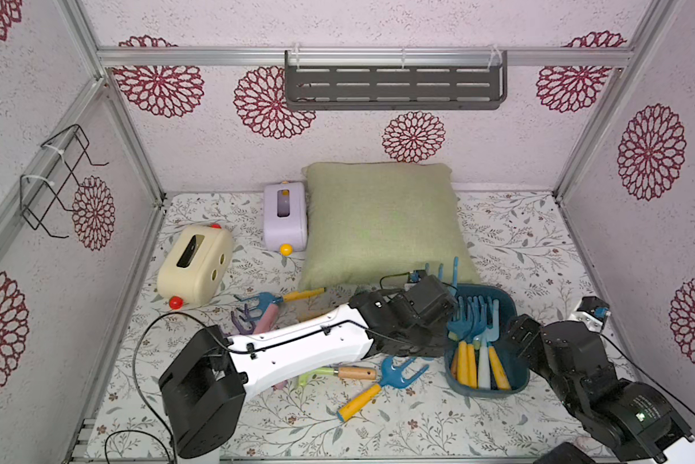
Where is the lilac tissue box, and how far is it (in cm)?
(285, 201), 108.5 cm
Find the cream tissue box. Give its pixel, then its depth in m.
(196, 266), 0.959 m
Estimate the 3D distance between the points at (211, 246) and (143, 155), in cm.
37.3
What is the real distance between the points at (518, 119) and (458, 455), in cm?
82.2
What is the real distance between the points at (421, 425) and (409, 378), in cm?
9.4
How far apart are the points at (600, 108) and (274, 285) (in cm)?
91.9
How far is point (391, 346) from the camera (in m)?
0.585
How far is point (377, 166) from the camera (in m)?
1.177
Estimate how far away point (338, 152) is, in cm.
118.4
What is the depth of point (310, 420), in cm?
84.4
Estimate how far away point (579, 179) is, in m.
1.206
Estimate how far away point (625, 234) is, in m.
1.015
